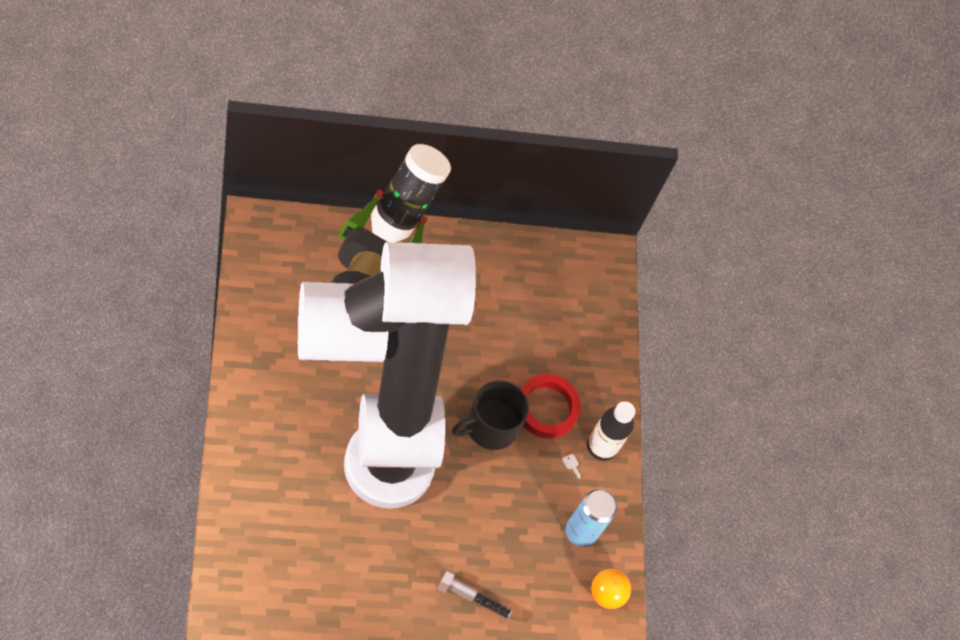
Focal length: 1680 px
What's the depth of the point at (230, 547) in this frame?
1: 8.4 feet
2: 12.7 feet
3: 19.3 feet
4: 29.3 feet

1

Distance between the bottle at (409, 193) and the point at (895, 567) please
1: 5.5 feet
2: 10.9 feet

1

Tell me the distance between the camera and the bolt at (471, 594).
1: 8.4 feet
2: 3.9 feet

1

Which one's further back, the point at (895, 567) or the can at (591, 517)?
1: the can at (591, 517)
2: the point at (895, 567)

2

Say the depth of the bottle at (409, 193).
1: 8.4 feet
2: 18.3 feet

1

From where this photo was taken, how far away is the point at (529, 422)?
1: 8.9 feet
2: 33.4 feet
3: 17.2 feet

1

